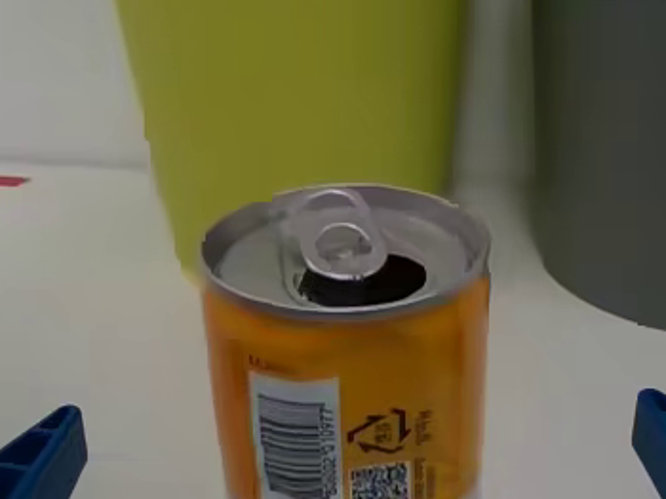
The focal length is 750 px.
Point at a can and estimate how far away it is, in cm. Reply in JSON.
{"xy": [345, 364], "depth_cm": 11.4}
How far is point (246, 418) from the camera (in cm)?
12.2
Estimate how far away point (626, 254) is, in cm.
34.0
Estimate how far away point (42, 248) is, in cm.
45.1
